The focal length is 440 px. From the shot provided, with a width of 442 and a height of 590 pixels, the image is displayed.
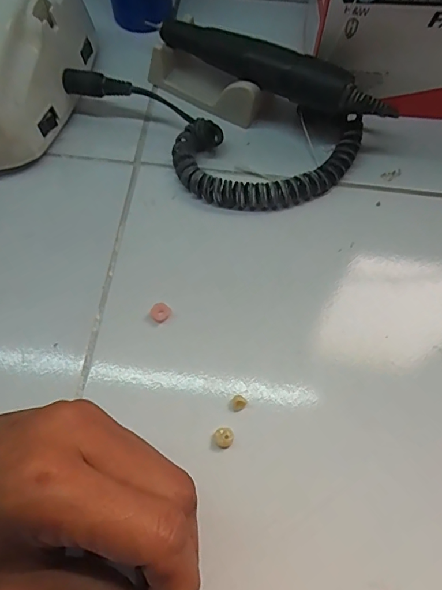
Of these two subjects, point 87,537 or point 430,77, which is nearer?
point 87,537

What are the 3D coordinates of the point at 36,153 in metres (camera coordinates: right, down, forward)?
(-0.124, -0.095, 0.299)

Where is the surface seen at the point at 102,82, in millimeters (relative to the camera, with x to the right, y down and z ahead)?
(-79, -143, 299)

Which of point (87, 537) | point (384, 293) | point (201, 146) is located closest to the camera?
point (87, 537)

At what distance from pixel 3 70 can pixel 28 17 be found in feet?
0.118

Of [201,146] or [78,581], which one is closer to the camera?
[78,581]

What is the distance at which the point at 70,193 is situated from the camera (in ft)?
1.125

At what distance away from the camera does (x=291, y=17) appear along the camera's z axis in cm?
40.9

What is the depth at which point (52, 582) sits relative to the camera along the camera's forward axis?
169mm

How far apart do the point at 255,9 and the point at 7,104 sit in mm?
254

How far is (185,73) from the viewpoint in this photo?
0.342 meters

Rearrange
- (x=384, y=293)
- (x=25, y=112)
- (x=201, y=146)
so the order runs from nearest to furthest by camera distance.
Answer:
1. (x=25, y=112)
2. (x=201, y=146)
3. (x=384, y=293)

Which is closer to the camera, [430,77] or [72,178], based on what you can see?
[430,77]

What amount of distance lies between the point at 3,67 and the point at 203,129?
0.410 ft

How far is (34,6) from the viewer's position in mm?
268

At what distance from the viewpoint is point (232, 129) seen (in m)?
0.321

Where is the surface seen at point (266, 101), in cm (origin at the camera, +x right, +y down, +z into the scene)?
(3.3, -13.9, 32.1)

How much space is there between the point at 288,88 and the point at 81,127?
15.1 centimetres

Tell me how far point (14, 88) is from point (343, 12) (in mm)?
202

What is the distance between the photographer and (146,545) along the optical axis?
152mm

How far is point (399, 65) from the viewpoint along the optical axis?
29.1 cm

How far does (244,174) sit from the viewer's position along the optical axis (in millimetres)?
310

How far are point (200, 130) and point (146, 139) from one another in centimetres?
4.4
